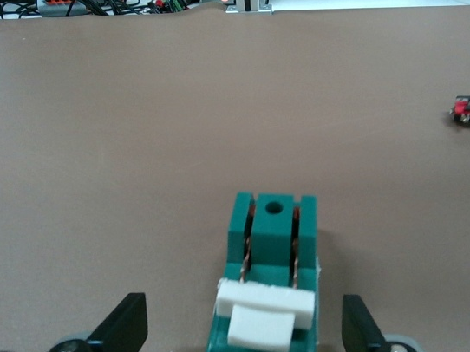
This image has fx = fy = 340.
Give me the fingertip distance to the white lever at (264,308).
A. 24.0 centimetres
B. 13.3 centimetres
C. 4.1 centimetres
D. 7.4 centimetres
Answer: C
